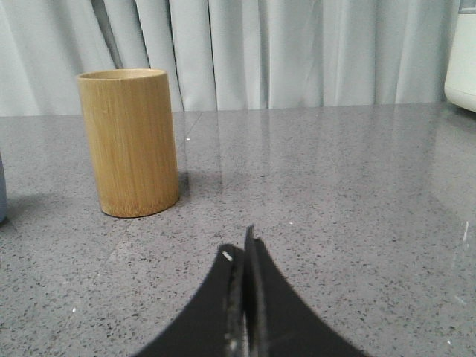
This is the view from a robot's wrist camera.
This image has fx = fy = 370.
How broad is the tan bamboo holder? No need to be exact.
0.08 m
In this picture, how far from the camera is the tan bamboo holder? No need to be exact.
0.32 m
The tan bamboo holder length? No need to be exact.
0.15 m
